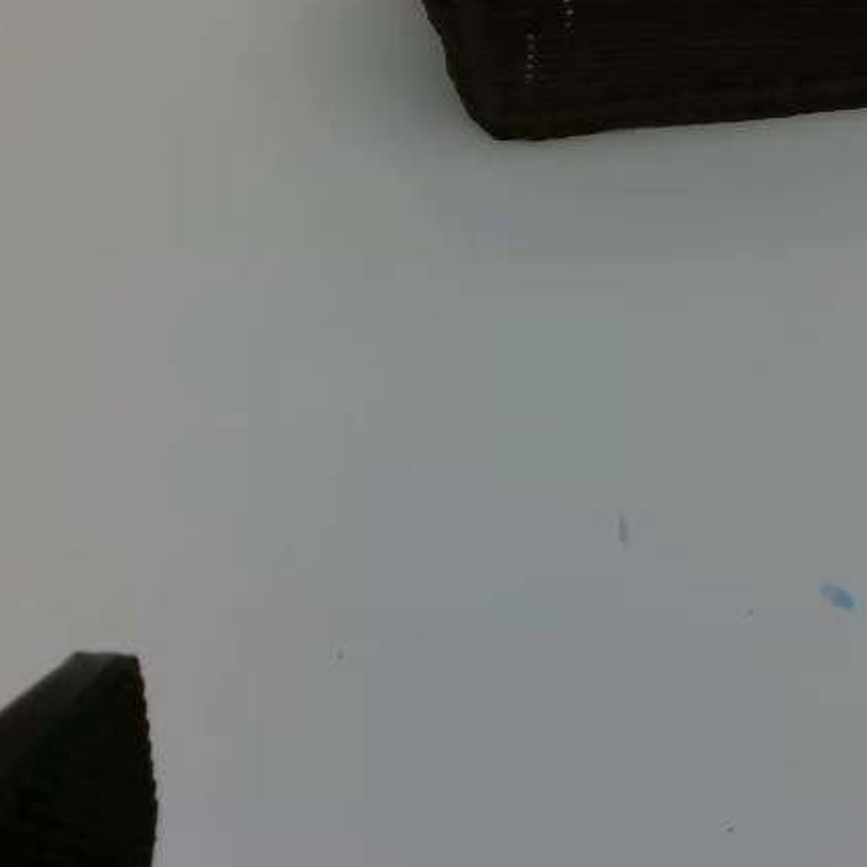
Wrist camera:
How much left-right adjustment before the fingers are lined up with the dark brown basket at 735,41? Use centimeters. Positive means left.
-9.3
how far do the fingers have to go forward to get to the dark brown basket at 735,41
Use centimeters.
41.3
